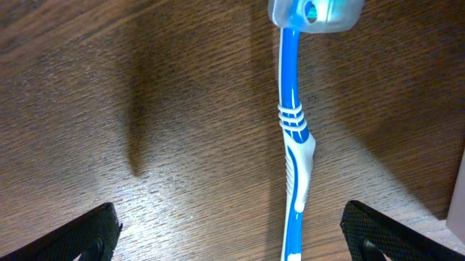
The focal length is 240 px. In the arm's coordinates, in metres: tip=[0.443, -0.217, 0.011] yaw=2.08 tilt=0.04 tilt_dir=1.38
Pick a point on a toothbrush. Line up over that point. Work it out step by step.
Toothbrush: pixel (306, 15)
Spot straight below the gripper: (230, 187)
Gap right in the picture ≈ 0.018 m
Gap up in the picture ≈ 0.073 m
Picture right, in the arm's axes = (cos(yaw), sin(yaw)) = (cos(2.08), sin(2.08)) = (-0.487, 0.873)
Picture up, in the arm's axes = (-sin(yaw), cos(yaw)) = (-0.873, -0.487)
Move = gap right × picture right + gap up × picture up = 0.018 × (-0.487, 0.873) + 0.073 × (-0.873, -0.487) = (-0.072, -0.020) m
Target = tip + move = (0.443, -0.217) + (-0.072, -0.020) = (0.371, -0.237) m
Distance to move = √((-0.072)² + (-0.020)²) = 0.075 m
Lined up already (within 0.02 m)? 0.075 ≥ 0.02, so no
